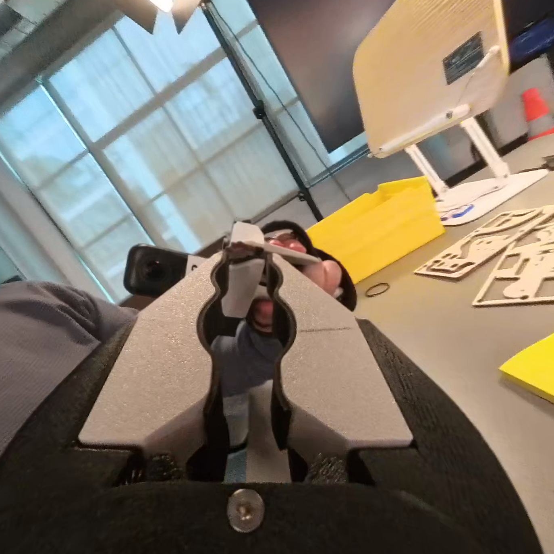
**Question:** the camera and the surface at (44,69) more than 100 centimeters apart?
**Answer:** Yep

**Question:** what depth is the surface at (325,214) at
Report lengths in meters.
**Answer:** Roughly 2.982 meters

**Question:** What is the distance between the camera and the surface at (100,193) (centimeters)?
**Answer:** Roughly 295.3 centimeters

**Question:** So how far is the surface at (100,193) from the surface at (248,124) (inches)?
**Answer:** Roughly 60.1 inches

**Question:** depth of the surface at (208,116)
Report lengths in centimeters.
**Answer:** Roughly 284.9 centimeters

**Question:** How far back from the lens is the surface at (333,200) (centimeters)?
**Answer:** Roughly 298.5 centimeters

